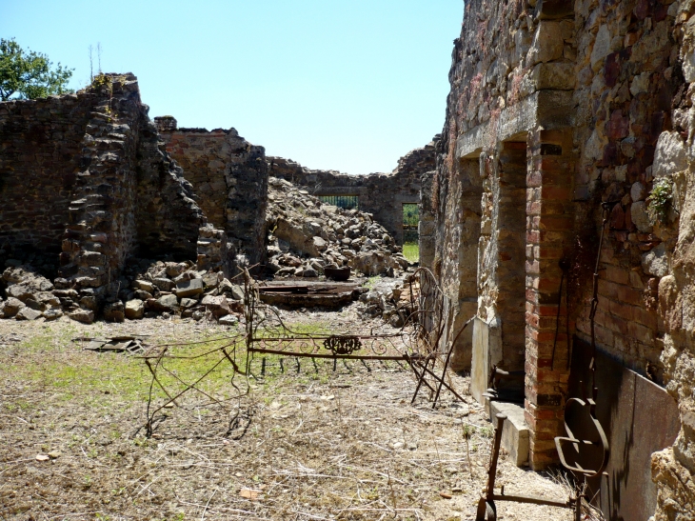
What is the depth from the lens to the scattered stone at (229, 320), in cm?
970.3
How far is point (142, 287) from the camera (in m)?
10.508
